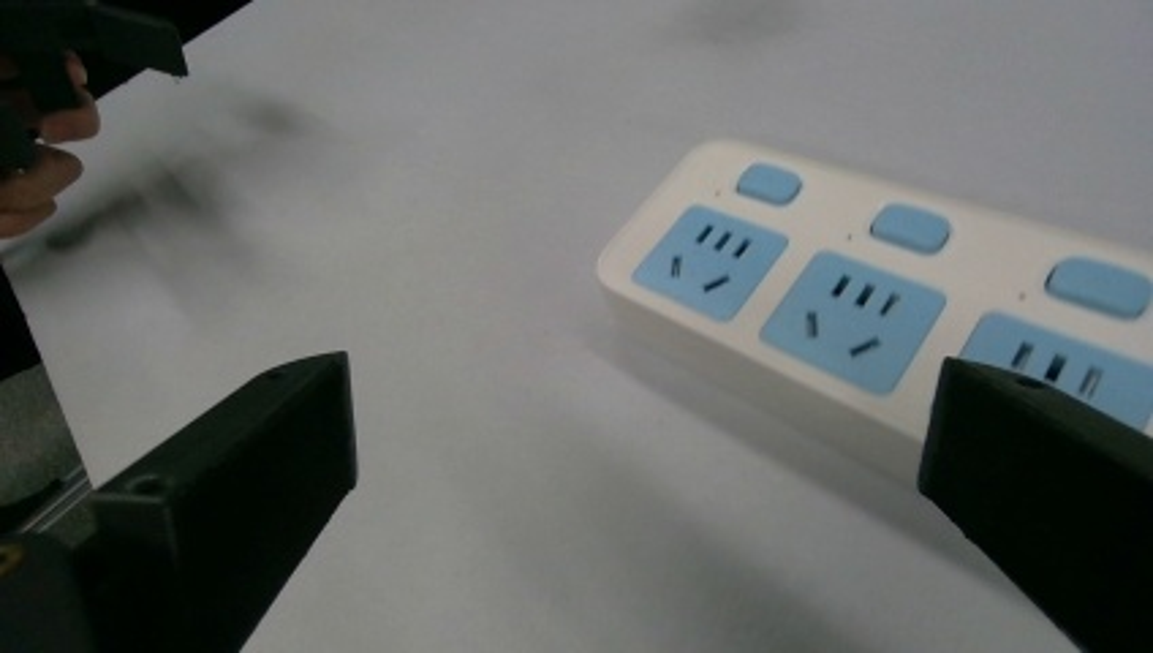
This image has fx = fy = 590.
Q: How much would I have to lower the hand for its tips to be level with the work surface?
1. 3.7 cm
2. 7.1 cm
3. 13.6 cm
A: 2
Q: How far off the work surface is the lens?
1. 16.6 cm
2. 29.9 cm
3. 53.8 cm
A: 1
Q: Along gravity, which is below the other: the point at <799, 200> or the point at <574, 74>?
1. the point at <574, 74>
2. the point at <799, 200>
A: 1
